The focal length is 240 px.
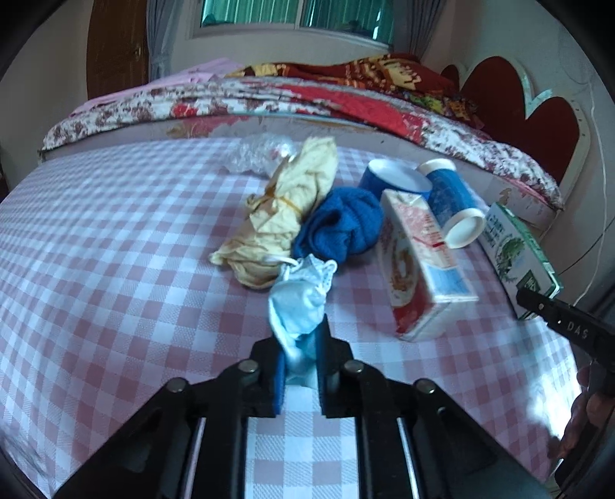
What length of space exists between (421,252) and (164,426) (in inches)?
5.81

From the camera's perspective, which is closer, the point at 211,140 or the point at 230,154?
the point at 230,154

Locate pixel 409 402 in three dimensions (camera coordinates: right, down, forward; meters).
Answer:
(0.035, 0.046, 0.060)

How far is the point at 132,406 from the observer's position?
0.291 ft

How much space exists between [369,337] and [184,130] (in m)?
0.51

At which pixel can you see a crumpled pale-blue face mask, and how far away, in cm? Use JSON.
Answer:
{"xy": [298, 303], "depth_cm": 9.3}

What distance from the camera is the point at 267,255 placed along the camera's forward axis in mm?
143

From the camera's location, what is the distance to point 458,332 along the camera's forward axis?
14.6cm

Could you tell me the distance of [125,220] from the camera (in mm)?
192

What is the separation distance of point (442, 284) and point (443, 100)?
1355 mm

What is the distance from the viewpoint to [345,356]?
83mm

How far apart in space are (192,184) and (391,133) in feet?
1.30

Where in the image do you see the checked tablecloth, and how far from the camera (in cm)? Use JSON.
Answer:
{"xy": [115, 288], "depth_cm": 13.9}

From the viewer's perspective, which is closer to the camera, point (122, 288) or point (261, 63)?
point (122, 288)

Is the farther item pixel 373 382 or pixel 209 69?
pixel 209 69

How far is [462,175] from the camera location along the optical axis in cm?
45.7

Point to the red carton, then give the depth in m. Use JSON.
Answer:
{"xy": [418, 268], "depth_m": 0.123}

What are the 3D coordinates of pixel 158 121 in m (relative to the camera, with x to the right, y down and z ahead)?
(-0.307, -0.301, 0.370)

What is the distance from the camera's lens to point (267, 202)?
139 mm

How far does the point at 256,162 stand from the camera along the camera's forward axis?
24.7 centimetres
